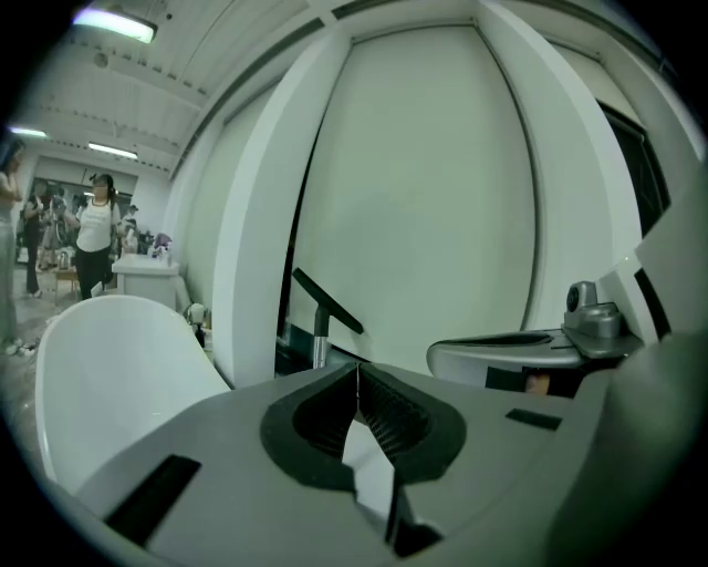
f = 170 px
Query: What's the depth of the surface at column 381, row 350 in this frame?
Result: 19.3in.
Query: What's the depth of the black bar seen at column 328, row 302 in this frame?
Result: 17.6in.
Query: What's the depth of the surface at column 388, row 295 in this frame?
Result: 19.1in.
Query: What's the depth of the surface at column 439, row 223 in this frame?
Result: 16.4in.
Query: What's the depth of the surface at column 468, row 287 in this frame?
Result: 15.1in.
